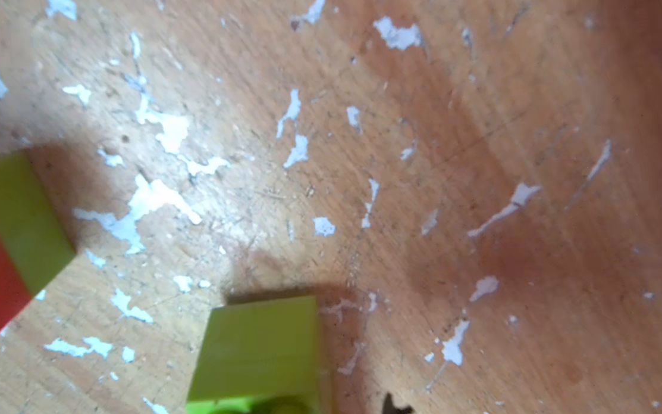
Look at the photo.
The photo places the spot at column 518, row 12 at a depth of 9.1 cm.
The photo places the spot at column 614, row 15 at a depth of 9.1 cm.
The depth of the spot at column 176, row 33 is 9.3 cm.
